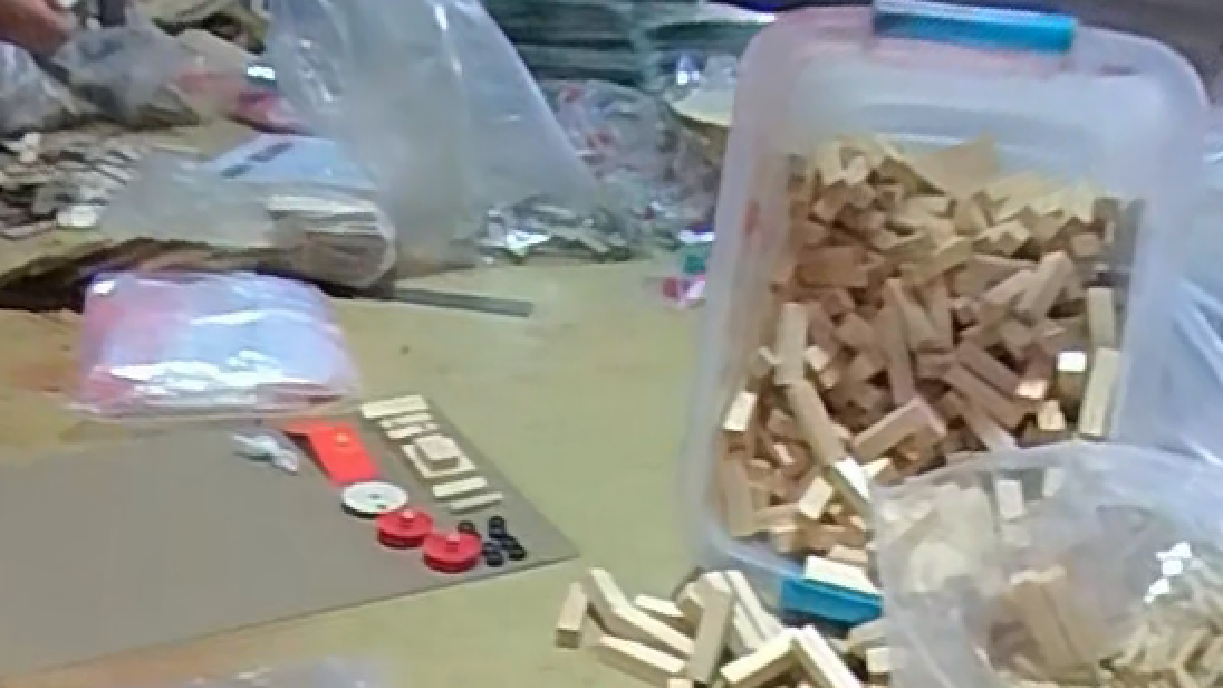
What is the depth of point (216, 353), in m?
0.857
